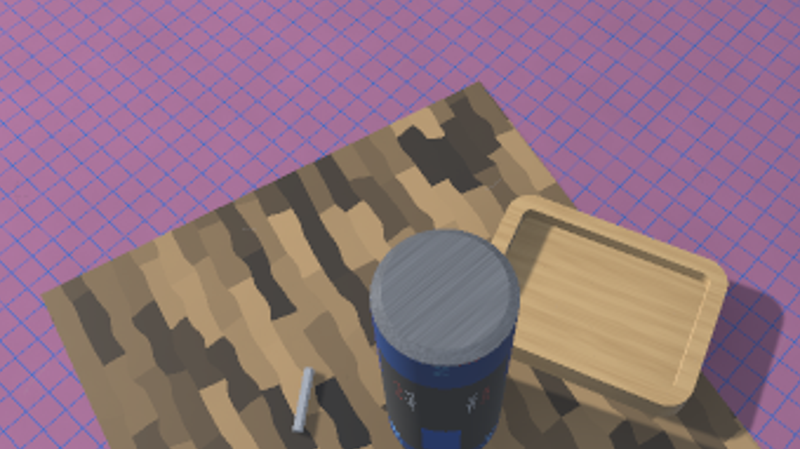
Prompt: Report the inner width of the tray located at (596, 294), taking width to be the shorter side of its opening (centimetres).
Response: 6.4 centimeters.

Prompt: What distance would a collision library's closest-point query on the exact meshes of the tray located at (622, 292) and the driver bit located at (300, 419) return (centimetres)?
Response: 7.5 centimeters.

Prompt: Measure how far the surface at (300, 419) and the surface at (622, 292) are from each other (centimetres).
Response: 16.8 centimeters.

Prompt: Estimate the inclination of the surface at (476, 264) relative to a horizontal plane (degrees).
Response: 0 degrees.

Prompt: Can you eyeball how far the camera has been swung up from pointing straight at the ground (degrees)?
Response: 29 degrees.

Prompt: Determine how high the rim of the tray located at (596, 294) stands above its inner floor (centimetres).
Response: 0.8 centimeters.

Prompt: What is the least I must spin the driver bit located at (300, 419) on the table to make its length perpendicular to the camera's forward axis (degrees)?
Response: 82 degrees.

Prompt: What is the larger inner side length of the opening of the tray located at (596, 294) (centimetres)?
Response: 9.8 centimeters.

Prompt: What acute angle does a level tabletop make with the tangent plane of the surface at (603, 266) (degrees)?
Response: 0 degrees.

